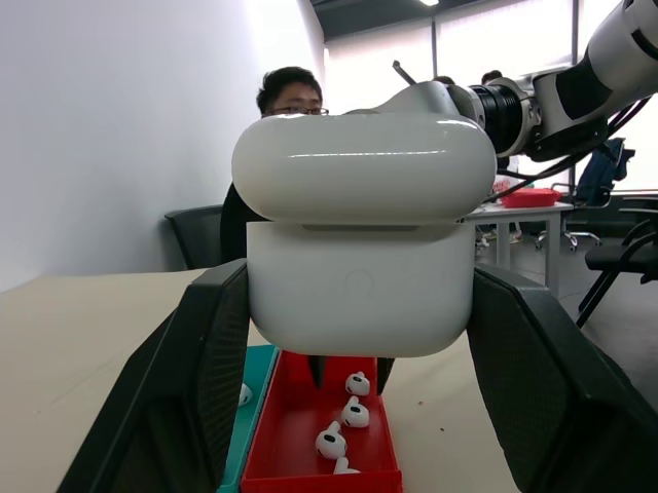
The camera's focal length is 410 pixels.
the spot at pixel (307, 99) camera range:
1024 mm.
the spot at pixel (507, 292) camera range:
77 mm.
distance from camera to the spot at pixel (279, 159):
78 mm.
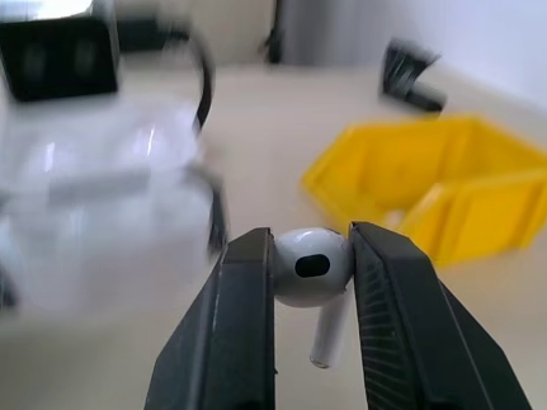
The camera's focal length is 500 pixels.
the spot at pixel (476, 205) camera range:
348 mm.
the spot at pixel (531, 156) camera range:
411 mm.
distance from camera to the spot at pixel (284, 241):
99 mm.
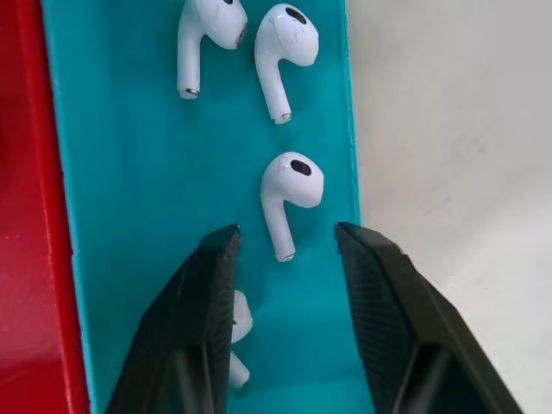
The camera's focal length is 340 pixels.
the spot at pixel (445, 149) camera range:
121 mm.
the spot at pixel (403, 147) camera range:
119 mm.
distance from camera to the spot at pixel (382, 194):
120 mm.
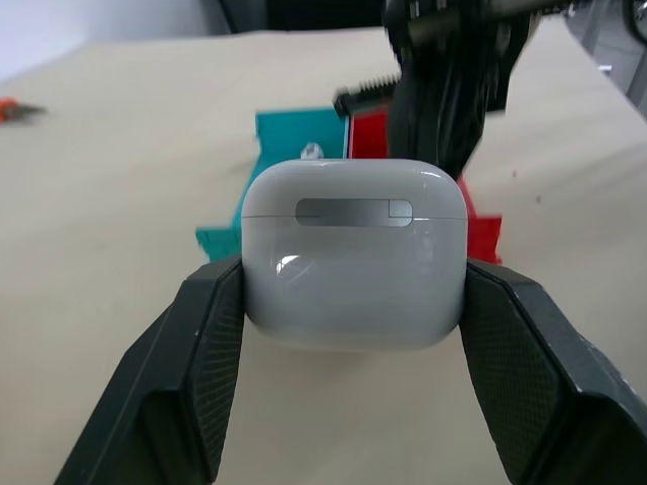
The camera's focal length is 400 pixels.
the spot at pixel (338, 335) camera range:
91 mm.
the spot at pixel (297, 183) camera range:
92 mm.
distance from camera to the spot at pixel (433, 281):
89 mm.
